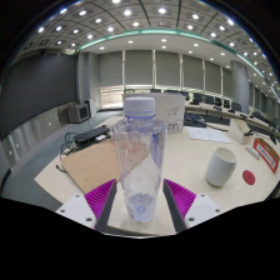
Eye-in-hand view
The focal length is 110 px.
sensor-to-point column 103, row 84 distance ... 15.0 ft
farther item, point column 140, row 48 vs the white cup at column 221, row 167 ... point column 140, row 48
farther item, the pale table at column 188, row 152 vs point column 83, row 89 ... point column 83, row 89
point column 160, row 53 depth estimate ... 13.0 ft
distance between the white cup at column 221, row 167 and the pale table at column 188, row 152 ... 0.7 ft
point column 144, row 47 distance to camera ... 11.4 ft
farthest of point column 176, row 169 and point column 103, row 78 ... point column 103, row 78
